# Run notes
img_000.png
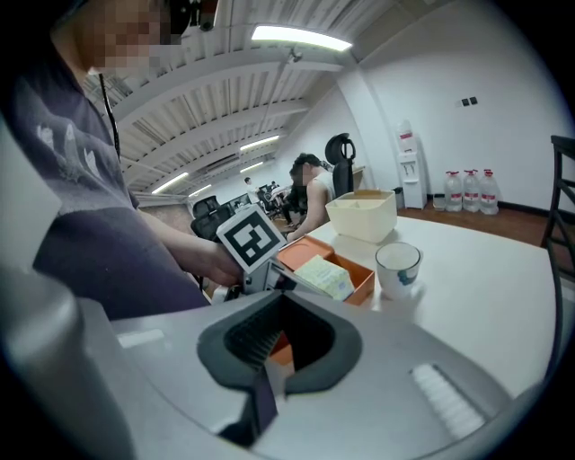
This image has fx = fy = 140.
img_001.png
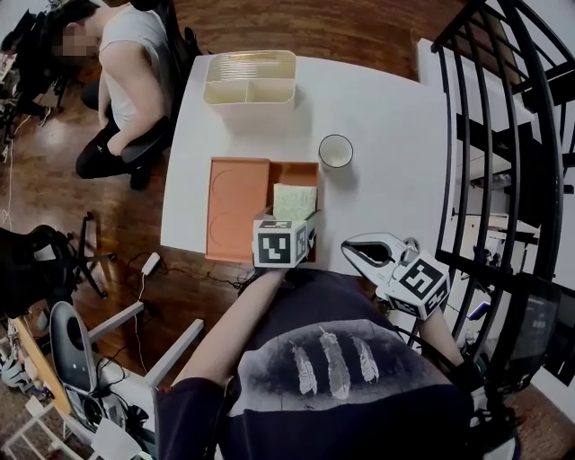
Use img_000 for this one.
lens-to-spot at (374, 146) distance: 2083 millimeters
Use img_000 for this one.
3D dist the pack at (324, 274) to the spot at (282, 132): 5340 millimeters
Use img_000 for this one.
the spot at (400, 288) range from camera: 186 millimeters
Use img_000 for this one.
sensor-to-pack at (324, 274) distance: 212 millimeters
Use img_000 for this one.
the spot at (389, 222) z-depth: 356 millimeters
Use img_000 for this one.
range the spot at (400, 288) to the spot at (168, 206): 6725 millimeters
